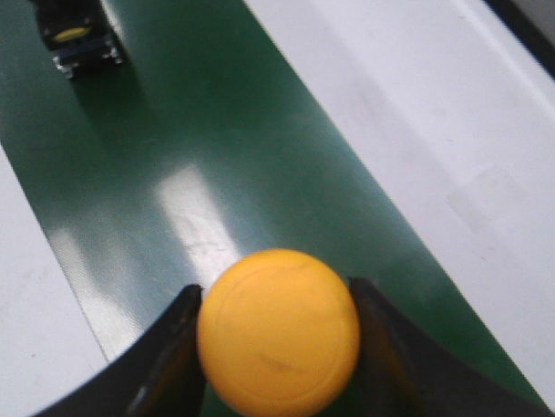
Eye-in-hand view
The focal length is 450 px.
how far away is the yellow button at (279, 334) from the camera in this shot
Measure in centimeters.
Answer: 10.3 cm
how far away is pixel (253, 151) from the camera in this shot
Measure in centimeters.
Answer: 22.8 cm
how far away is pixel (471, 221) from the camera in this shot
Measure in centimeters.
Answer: 28.9 cm
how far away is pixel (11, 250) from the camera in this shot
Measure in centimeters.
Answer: 28.0 cm
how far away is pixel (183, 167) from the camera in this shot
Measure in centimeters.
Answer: 22.5 cm
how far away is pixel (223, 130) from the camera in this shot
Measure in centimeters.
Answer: 23.1 cm
